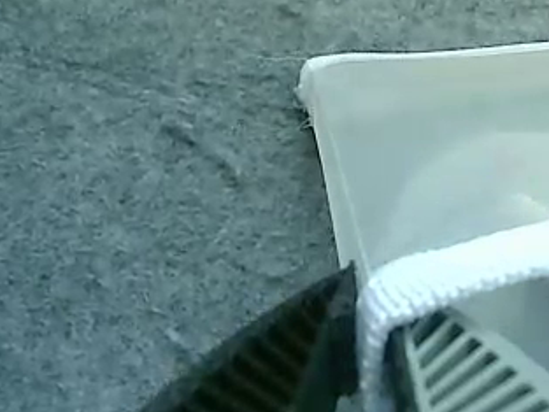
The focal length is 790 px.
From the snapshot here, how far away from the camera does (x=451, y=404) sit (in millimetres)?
99

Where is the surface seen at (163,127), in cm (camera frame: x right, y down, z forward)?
(-4.2, -3.1, 31.3)

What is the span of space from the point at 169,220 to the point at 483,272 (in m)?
0.200

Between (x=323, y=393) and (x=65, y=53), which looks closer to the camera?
(x=323, y=393)

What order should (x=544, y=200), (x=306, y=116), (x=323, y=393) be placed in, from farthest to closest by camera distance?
(x=306, y=116) > (x=544, y=200) > (x=323, y=393)

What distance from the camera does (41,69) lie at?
32.0cm

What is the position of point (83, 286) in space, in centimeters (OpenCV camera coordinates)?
(-7.0, 3.0, 31.0)

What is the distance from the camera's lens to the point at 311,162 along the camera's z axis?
1.002ft

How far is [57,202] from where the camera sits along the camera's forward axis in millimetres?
315

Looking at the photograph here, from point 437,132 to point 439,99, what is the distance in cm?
1.3

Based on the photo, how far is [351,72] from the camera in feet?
0.992

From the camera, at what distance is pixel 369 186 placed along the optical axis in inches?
11.31

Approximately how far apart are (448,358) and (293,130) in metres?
0.206

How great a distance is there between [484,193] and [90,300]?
0.151 metres

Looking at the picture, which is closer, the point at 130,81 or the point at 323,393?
the point at 323,393

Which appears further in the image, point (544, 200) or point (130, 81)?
point (130, 81)

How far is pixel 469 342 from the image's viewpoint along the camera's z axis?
11.1cm

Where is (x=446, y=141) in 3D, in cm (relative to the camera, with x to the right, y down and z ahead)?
(6.3, -2.4, 28.4)

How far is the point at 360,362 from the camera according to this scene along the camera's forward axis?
4.97 inches

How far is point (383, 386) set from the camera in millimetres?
123

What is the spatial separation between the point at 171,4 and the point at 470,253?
0.222m

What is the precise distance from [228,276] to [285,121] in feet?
0.205

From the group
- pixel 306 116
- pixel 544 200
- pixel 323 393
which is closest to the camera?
pixel 323 393
